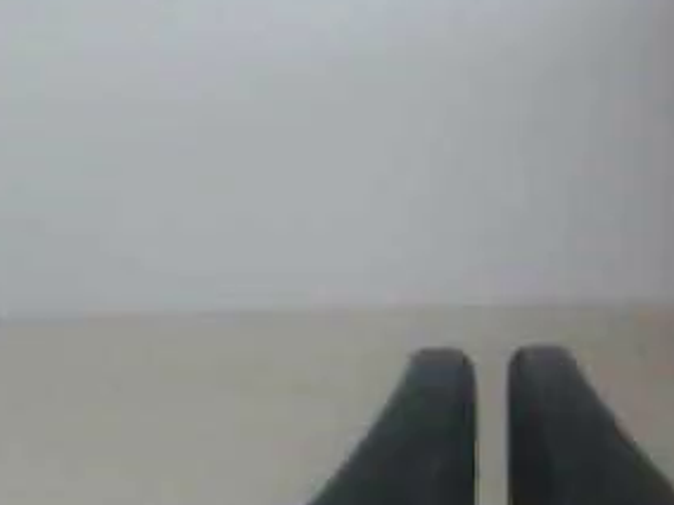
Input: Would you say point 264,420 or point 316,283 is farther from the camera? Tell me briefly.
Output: Of point 264,420 and point 316,283, the more distant from the viewpoint is point 316,283.
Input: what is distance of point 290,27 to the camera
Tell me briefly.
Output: Point 290,27 appears at a camera distance of 66.0cm.
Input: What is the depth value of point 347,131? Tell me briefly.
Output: The depth of point 347,131 is 68.2cm.
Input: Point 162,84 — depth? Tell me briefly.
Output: Point 162,84 has a depth from the camera of 67.9cm.
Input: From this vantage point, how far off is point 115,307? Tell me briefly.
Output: Point 115,307 appears at a camera distance of 73.7cm.
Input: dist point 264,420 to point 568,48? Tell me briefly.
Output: The 3D distance between point 264,420 and point 568,48 comes to 26.5cm.
